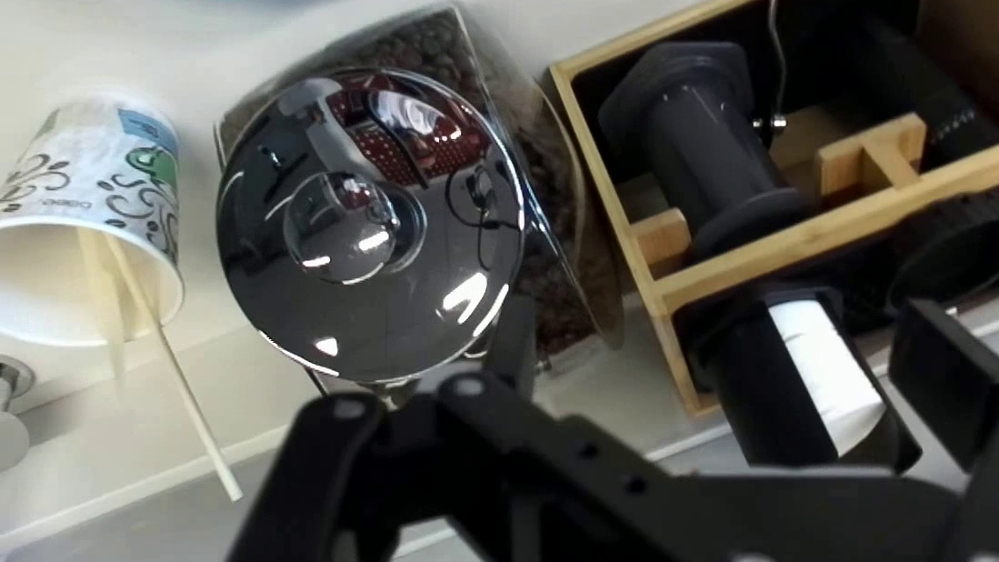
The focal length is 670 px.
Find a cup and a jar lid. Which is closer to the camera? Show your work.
Cup: at (91, 180), depth ≈ 31.2 cm
Jar lid: at (374, 198), depth ≈ 27.2 cm
Compare the depths: 27.2 < 31.2
Closer to the camera: jar lid
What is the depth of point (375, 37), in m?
0.31
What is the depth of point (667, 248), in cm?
32.5
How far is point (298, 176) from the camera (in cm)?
27.2
